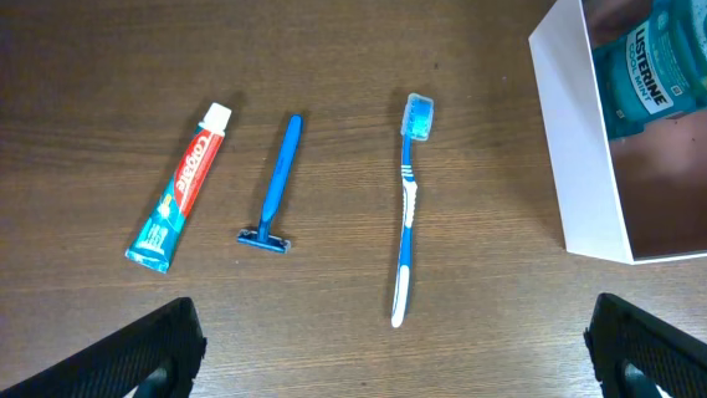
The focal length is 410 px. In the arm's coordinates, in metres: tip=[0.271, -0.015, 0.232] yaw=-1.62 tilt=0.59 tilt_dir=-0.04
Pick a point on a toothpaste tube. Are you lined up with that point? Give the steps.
Toothpaste tube: at (150, 250)
Going straight down, the gripper lands at: (397, 255)
Error right in the image ≈ -0.197 m
Error up in the image ≈ 0.001 m
Image right, in the arm's axes = (cos(yaw), sin(yaw)) = (cos(-1.62), sin(-1.62)) = (-0.049, -0.999)
Image up, in the arm's axes = (-sin(yaw), cos(yaw)) = (0.999, -0.049)
Move = error right × image right + error up × image up = -0.197 × (-0.049, -0.999) + 0.001 × (0.999, -0.049) = (0.011, 0.197) m
Goal = tip + move = (0.271, -0.015) + (0.011, 0.197) = (0.282, 0.182) m
Distance to move = √(0.011² + 0.197²) = 0.197 m
Lined up (within 0.02 m)? 0.197 ≥ 0.02, so no
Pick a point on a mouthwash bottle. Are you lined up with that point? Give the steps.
Mouthwash bottle: at (677, 69)
Going straight down, the gripper lands at: (397, 255)
Error right in the image ≈ 0.159 m
Error up in the image ≈ 0.113 m
Image right, in the arm's axes = (cos(yaw), sin(yaw)) = (cos(-1.62), sin(-1.62)) = (-0.049, -0.999)
Image up, in the arm's axes = (-sin(yaw), cos(yaw)) = (0.999, -0.049)
Move = error right × image right + error up × image up = 0.159 × (-0.049, -0.999) + 0.113 × (0.999, -0.049) = (0.105, -0.164) m
Goal = tip + move = (0.271, -0.015) + (0.105, -0.164) = (0.376, -0.179) m
Distance to move = √(0.105² + (-0.164)²) = 0.195 m
Lined up (within 0.02 m)? 0.195 ≥ 0.02, so no
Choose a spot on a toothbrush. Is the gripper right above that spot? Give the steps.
Toothbrush: at (418, 116)
Going straight down, the gripper lands at: (397, 255)
Error right in the image ≈ 0.015 m
Error up in the image ≈ 0.113 m
Image right, in the arm's axes = (cos(yaw), sin(yaw)) = (cos(-1.62), sin(-1.62)) = (-0.049, -0.999)
Image up, in the arm's axes = (-sin(yaw), cos(yaw)) = (0.999, -0.049)
Move = error right × image right + error up × image up = 0.015 × (-0.049, -0.999) + 0.113 × (0.999, -0.049) = (0.112, -0.021) m
Goal = tip + move = (0.271, -0.015) + (0.112, -0.021) = (0.383, -0.036) m
Distance to move = √(0.112² + (-0.021)²) = 0.114 m
Lined up (within 0.02 m)? 0.114 ≥ 0.02, so no
